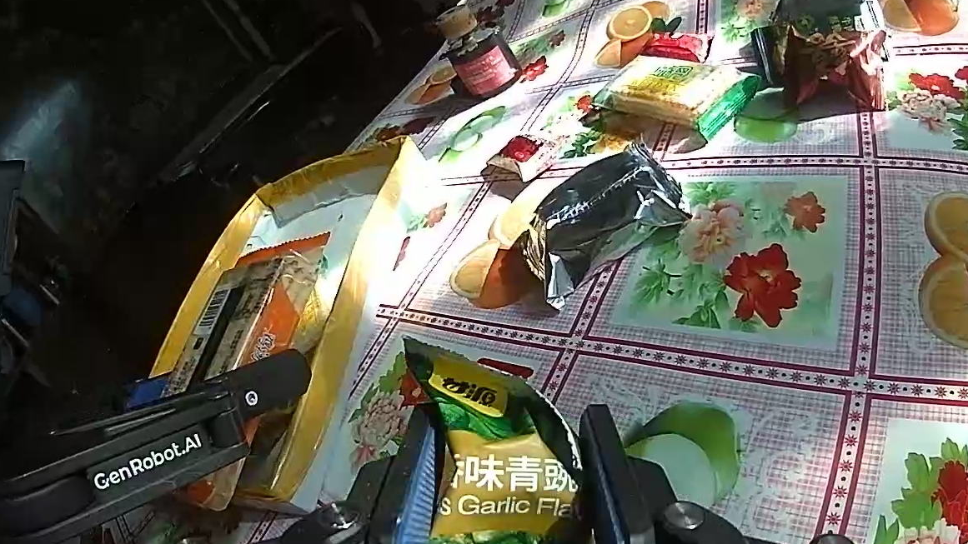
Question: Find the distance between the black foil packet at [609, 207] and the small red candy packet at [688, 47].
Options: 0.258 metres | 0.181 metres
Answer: 0.181 metres

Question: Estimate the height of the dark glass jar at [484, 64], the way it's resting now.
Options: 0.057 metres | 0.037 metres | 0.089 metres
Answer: 0.057 metres

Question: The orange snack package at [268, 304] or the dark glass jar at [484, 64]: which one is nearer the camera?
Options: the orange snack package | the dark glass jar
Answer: the orange snack package

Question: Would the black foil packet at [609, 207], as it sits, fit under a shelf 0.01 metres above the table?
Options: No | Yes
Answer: No

